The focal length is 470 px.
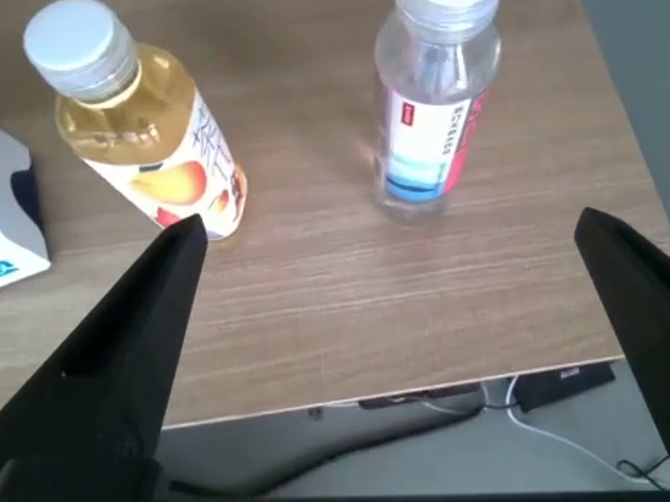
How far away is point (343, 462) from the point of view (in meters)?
0.947

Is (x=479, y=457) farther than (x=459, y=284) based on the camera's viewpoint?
Yes

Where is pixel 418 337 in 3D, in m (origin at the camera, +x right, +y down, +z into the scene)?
(0.055, 0.057, 0.303)

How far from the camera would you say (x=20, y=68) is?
0.408m

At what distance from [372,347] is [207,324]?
11.1 centimetres

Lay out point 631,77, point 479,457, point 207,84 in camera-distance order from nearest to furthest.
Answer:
point 207,84 → point 479,457 → point 631,77

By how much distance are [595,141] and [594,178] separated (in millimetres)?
33

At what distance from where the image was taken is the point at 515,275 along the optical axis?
1.023 feet

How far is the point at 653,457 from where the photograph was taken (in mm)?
917

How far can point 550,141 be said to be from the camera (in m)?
0.346

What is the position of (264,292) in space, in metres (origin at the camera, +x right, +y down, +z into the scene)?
(-0.048, 0.029, 0.321)

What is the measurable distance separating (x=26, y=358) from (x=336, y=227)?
0.227 meters

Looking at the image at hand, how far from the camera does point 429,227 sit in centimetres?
32.8

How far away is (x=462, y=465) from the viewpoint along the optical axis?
36.60 inches

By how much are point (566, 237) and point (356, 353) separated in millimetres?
166

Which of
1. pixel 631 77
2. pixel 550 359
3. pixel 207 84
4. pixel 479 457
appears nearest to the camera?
pixel 550 359

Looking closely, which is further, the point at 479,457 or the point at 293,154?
the point at 479,457

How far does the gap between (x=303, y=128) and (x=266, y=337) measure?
16.3 cm

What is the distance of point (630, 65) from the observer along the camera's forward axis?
126.6 cm

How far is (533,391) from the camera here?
93.7 centimetres

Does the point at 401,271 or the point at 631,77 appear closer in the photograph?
the point at 401,271

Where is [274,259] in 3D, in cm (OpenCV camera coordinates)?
(-4.2, 0.6, 32.9)
